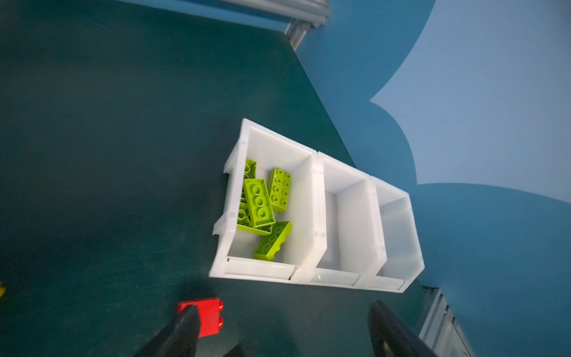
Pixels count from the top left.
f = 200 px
The forward offset of the green brick at (x=280, y=177) from the gripper's fingertips along the tool axis is 239 mm.
